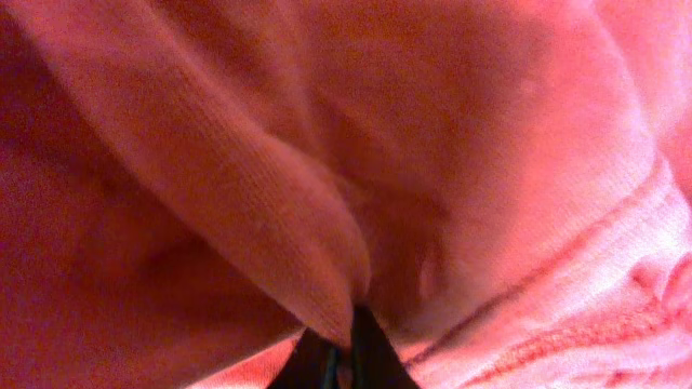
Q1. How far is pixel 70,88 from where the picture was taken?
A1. ~3.1 inches.

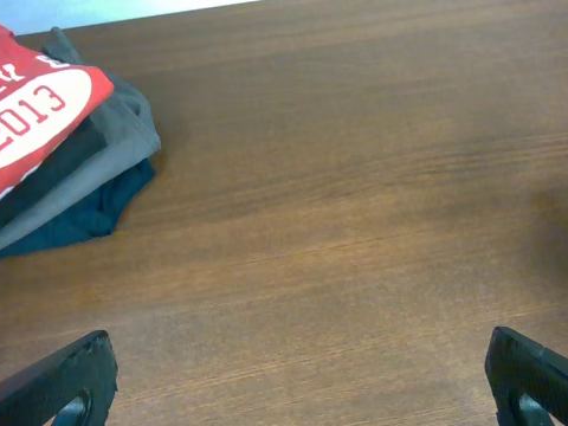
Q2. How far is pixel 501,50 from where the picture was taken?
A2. ~21.7 inches.

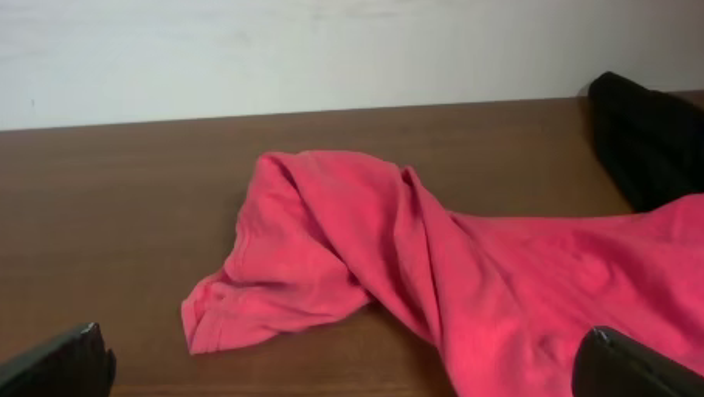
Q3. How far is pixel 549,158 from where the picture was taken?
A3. ~19.7 inches.

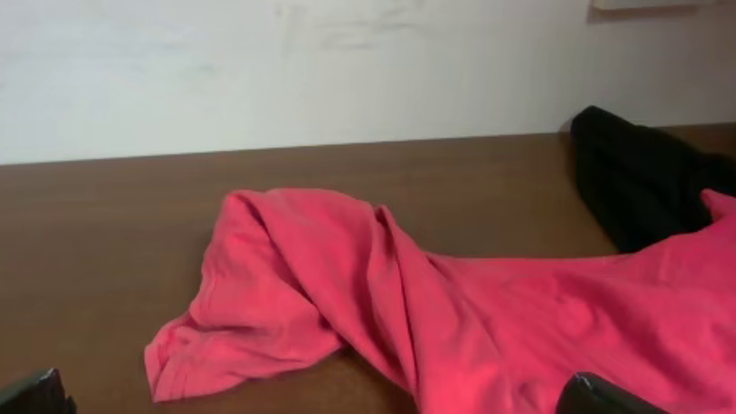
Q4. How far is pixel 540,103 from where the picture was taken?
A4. ~25.2 inches.

